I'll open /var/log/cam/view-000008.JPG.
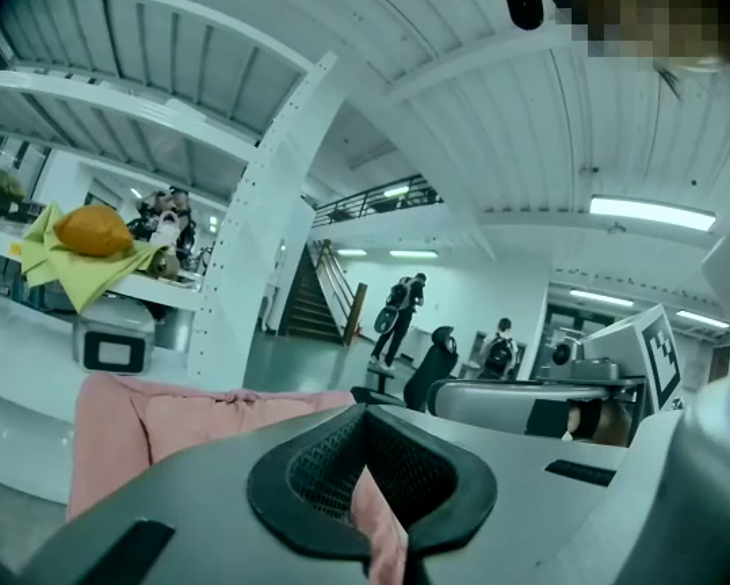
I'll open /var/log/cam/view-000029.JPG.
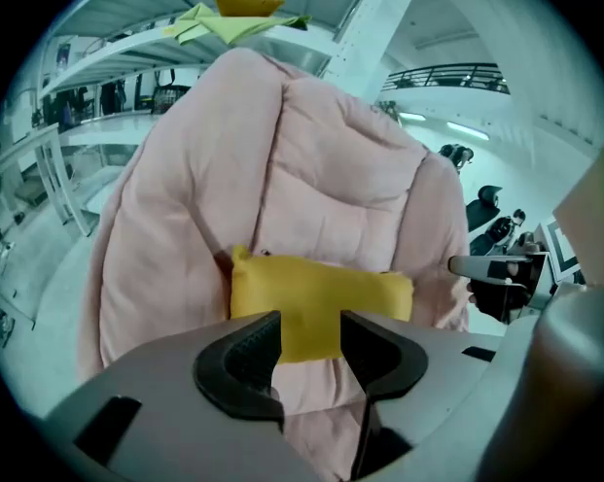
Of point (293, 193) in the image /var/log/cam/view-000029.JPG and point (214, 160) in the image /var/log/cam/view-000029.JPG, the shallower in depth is point (214, 160) in the image /var/log/cam/view-000029.JPG.
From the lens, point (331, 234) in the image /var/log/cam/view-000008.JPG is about five hundred one centimetres away.
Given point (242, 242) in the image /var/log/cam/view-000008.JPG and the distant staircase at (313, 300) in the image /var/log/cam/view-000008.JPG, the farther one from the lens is the distant staircase at (313, 300) in the image /var/log/cam/view-000008.JPG.
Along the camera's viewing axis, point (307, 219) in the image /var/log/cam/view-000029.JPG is twenty-eight centimetres out.
